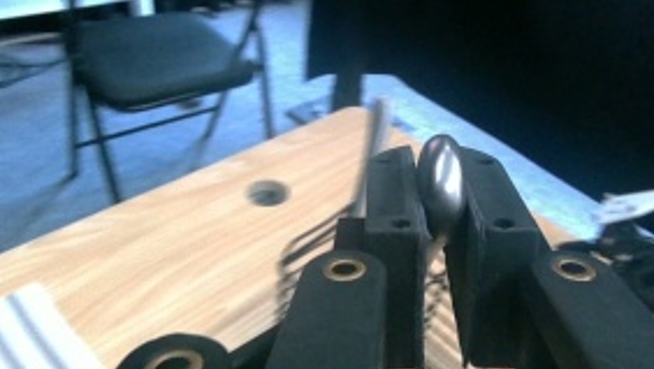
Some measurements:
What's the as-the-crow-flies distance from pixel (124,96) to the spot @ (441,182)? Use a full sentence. Taking depth into account, pixel (124,96) and the spot @ (441,182) are 44.1 inches apart.
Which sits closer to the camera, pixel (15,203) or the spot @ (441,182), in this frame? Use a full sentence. Looking at pixel (15,203) and the spot @ (441,182), what sits nearer the lens is the spot @ (441,182).
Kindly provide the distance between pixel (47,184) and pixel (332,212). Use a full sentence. Pixel (47,184) and pixel (332,212) sit about 47.5 inches from each other.
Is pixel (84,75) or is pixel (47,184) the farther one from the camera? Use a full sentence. Of the pair pixel (84,75) and pixel (47,184), the one farther out is pixel (47,184).
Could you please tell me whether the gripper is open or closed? The gripper is mostly closed, with its jaws pinched around a shiny metal object.
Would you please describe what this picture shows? A black gripper holds a shiny, rounded metal object above a light wooden table with a round hole in it, with a dark folding chair on a bluish floor in the background.
